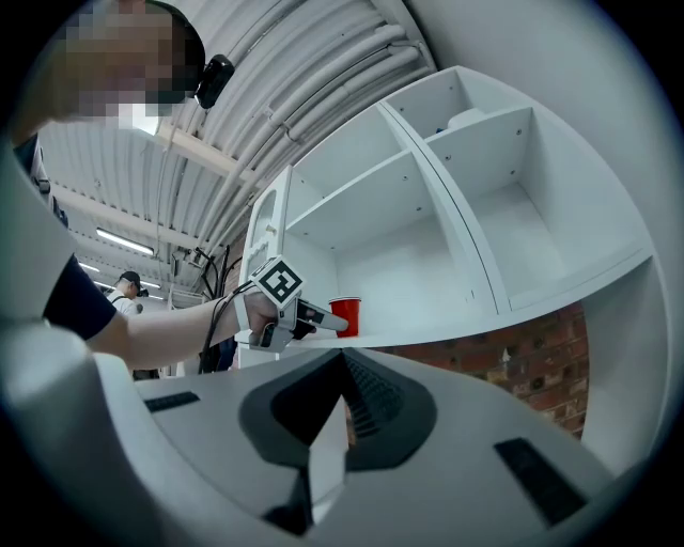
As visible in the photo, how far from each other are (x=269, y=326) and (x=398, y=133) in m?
0.482

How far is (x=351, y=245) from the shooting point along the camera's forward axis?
1.880 ft

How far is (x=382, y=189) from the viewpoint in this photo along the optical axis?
0.346 metres

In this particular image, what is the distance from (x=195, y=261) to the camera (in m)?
2.395

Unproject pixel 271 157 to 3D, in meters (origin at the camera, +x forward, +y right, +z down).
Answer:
(1.044, -0.543, -0.873)

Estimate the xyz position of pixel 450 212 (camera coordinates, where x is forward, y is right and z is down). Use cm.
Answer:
(19.3, 15.0, -8.1)

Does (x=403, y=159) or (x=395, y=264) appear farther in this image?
(x=395, y=264)

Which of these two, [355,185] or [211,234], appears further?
[211,234]

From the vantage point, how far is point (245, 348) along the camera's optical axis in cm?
49.3

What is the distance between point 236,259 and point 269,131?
1397 mm

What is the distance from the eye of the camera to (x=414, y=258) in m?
0.448

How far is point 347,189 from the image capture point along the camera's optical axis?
1.121 feet

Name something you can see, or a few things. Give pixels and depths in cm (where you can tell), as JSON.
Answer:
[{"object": "person", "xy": [131, 285]}, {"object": "cup", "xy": [346, 314], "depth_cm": 32.8}]

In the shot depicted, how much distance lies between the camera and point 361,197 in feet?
1.204

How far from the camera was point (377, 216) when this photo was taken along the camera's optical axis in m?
0.439

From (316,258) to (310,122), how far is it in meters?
0.986

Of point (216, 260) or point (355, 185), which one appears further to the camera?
point (216, 260)

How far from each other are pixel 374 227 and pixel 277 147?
1.094 meters
